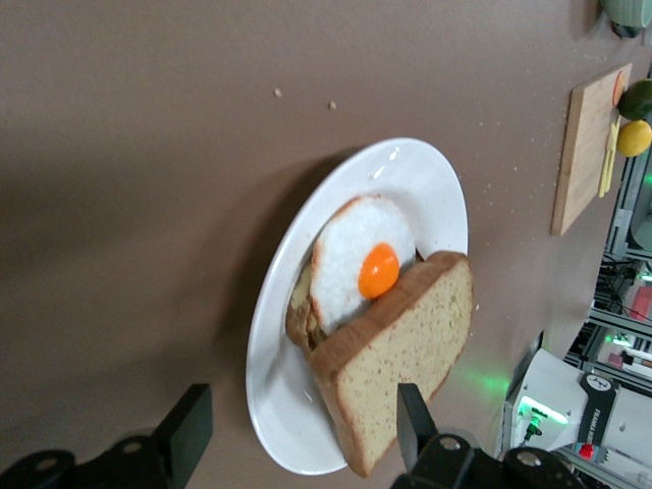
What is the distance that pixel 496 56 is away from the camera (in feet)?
1.19

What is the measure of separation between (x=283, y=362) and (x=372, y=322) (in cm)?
5.5

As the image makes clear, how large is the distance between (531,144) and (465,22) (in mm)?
233

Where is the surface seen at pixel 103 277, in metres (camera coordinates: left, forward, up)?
(0.090, 0.157, -0.011)

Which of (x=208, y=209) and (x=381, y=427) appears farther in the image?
(x=381, y=427)

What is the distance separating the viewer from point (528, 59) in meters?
0.42

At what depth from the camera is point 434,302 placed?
25.3 cm

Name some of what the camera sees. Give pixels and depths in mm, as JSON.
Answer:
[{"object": "egg", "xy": [361, 260], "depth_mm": 228}, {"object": "slice", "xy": [409, 346], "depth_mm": 243}]

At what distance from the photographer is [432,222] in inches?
11.61

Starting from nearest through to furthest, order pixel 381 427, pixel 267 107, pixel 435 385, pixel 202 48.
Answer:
pixel 202 48, pixel 267 107, pixel 381 427, pixel 435 385

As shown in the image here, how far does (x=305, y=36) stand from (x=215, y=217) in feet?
0.34

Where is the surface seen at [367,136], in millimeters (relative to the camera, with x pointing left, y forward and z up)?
(-25, 256, 73)

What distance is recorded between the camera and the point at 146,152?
158 mm

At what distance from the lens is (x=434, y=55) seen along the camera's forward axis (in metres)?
0.29

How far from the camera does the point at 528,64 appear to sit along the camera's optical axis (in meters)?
0.42

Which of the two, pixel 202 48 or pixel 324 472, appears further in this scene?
pixel 324 472

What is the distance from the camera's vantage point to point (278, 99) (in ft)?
0.66

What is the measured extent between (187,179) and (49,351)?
8.6cm
